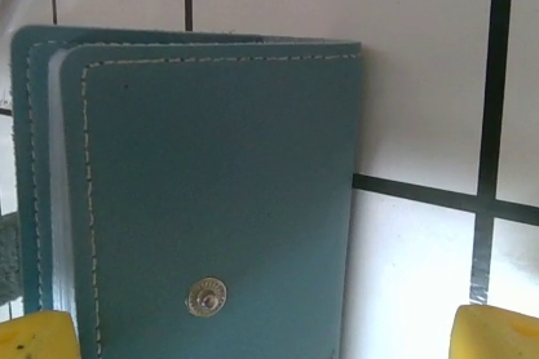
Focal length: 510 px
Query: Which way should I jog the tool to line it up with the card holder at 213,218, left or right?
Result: Left, that's it.
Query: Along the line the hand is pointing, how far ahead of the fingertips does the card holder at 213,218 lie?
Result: About 0.021 meters, forward only.
